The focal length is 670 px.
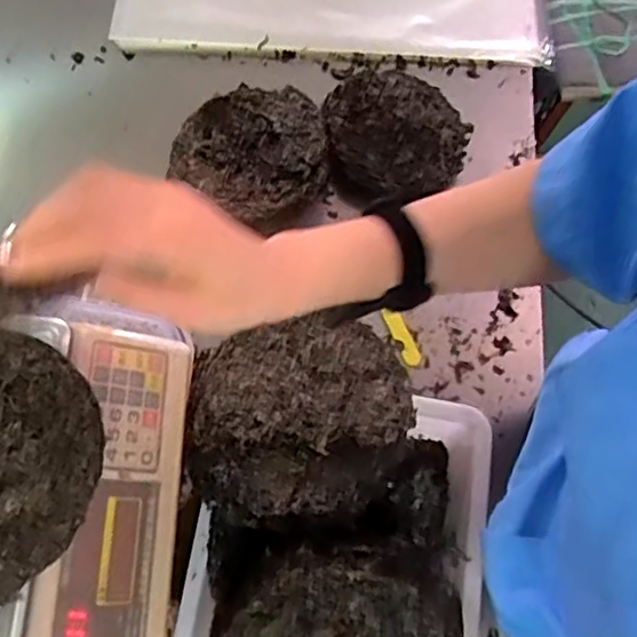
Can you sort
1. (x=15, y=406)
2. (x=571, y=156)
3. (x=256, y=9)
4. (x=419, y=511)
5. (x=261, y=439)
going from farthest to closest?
(x=256, y=9), (x=419, y=511), (x=261, y=439), (x=15, y=406), (x=571, y=156)

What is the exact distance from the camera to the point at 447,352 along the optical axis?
846mm

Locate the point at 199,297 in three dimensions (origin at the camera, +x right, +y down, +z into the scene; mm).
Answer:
(-64, -11, 359)

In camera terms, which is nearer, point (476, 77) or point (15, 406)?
point (15, 406)

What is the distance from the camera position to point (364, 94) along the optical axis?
91.2 centimetres

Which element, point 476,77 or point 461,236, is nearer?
point 461,236

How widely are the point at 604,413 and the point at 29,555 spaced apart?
1.311 ft

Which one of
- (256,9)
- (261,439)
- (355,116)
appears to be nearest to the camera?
(261,439)

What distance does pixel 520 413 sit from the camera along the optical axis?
83.4 centimetres

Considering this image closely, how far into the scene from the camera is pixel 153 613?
574 millimetres

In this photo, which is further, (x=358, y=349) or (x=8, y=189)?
(x=8, y=189)

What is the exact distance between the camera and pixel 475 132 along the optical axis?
0.928 metres

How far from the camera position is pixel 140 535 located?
580 mm

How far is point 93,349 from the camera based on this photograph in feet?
1.915

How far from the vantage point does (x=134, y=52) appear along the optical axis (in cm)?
96.1

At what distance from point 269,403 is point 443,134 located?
47.7 cm

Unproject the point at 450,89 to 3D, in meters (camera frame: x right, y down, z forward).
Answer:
(0.183, -0.320, 0.936)

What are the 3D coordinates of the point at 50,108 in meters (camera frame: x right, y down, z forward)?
(-0.392, -0.309, 0.951)

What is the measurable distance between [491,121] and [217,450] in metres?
0.598

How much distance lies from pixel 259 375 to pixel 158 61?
0.558 m

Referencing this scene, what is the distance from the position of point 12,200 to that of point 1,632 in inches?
24.94

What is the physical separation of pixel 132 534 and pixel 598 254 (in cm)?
42.6

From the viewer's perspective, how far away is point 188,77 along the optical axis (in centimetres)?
96.3
